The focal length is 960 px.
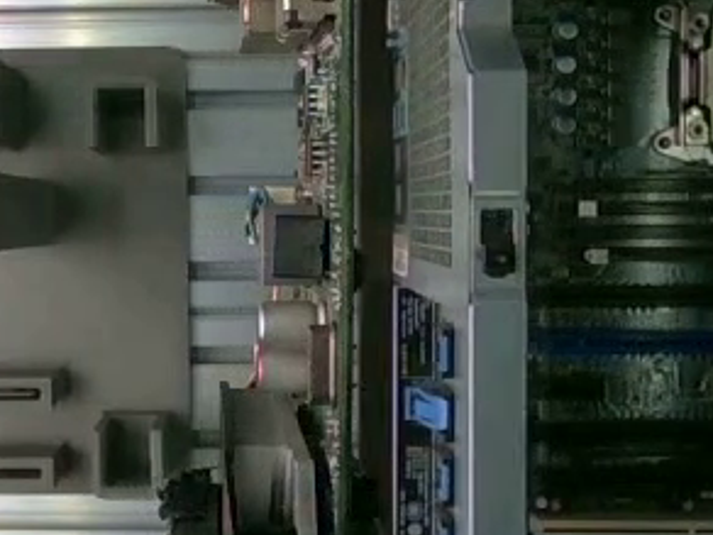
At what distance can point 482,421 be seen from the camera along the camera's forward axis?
290mm

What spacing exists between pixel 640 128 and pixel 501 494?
21.2cm

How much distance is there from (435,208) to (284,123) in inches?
5.18

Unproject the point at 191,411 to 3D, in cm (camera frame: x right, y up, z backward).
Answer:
(-7.7, -6.7, -44.6)

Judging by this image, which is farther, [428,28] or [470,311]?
[428,28]

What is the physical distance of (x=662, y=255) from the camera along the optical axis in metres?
0.445

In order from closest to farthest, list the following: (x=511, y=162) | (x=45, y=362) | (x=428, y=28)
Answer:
(x=511, y=162) → (x=428, y=28) → (x=45, y=362)

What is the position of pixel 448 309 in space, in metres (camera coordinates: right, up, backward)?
(0.029, -0.013, -0.320)

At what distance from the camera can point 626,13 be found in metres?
0.435

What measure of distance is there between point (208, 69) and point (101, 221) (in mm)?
86

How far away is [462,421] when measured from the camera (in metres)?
0.301

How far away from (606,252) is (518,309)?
0.499 feet

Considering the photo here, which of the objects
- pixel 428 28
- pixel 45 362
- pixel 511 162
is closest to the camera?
pixel 511 162

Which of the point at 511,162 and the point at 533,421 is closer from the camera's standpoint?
the point at 511,162

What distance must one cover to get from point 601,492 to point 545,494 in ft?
0.082

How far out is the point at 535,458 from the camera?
448 millimetres

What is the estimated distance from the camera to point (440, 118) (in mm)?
330

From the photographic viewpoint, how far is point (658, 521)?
444 mm

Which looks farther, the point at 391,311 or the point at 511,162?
the point at 391,311

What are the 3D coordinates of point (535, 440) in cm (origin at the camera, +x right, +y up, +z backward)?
(7.9, -7.7, -44.8)

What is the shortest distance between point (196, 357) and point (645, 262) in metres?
0.206

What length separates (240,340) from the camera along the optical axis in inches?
17.73

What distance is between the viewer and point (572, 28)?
42.9 cm
